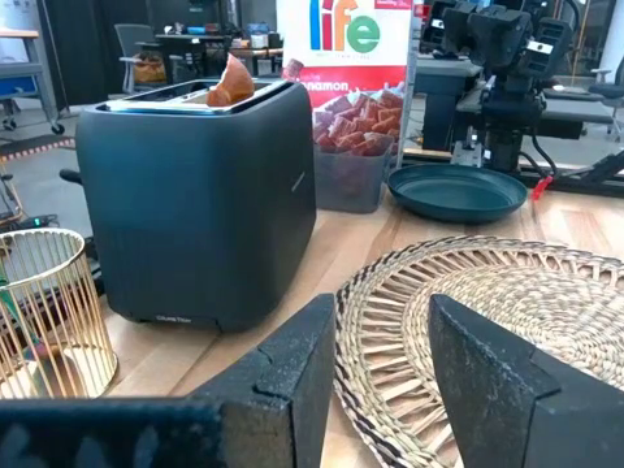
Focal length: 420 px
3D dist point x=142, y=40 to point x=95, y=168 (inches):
206.8
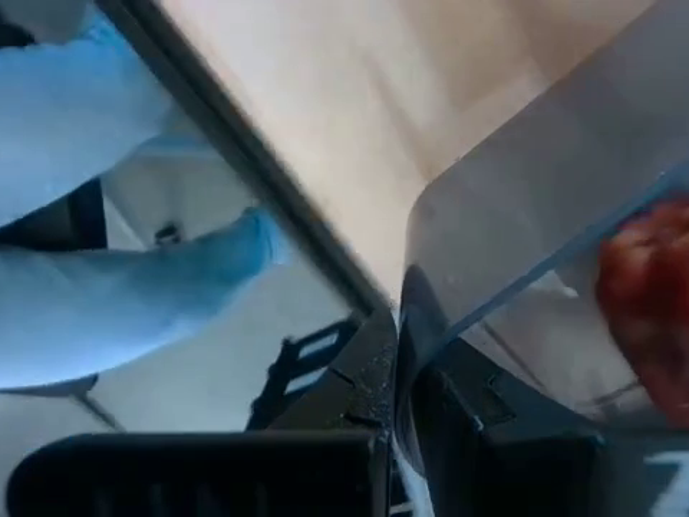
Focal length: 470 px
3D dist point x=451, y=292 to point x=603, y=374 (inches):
4.0
